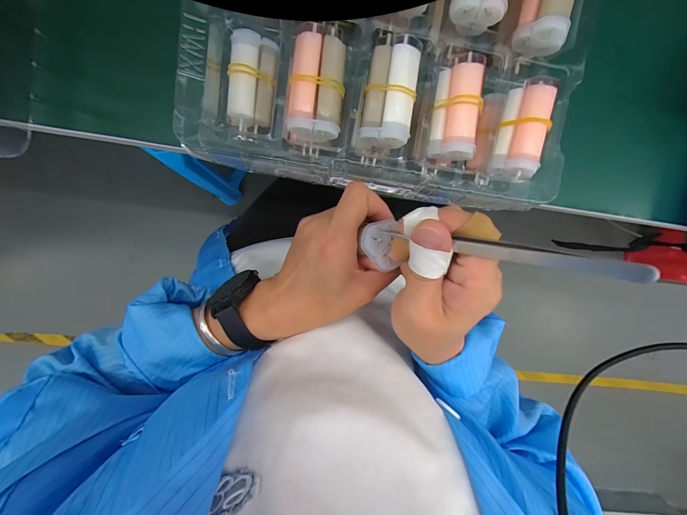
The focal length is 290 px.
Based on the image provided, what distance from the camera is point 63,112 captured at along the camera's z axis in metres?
0.26

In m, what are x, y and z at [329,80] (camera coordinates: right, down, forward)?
(-0.009, -0.118, 0.194)

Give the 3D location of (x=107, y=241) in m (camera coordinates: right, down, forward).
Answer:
(-0.937, -0.066, 1.162)

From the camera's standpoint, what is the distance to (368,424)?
18.0 cm

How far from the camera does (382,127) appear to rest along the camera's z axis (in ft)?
0.67

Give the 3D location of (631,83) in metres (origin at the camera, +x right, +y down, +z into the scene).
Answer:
(0.325, -0.197, 0.330)

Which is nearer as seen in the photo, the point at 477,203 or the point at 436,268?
the point at 436,268

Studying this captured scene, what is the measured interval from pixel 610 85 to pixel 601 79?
13 mm

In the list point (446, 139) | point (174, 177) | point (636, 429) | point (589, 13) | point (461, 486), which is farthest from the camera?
point (636, 429)

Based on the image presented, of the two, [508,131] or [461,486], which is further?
[508,131]

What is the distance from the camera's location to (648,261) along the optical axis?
1.09 metres

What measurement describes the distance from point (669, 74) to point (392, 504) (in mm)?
486

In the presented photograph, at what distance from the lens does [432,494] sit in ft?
0.54

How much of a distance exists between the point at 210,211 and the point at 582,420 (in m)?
2.17

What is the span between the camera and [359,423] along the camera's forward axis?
0.18 metres

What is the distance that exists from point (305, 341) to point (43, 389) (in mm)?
189

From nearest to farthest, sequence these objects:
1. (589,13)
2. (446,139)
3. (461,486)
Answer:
(461,486) → (446,139) → (589,13)

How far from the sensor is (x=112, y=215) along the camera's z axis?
1122 millimetres

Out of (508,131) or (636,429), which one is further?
(636,429)

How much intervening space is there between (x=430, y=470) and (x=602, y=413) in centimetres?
206.1

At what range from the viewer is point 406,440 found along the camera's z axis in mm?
177

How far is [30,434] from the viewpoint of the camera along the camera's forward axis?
181 mm

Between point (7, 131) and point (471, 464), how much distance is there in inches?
15.92
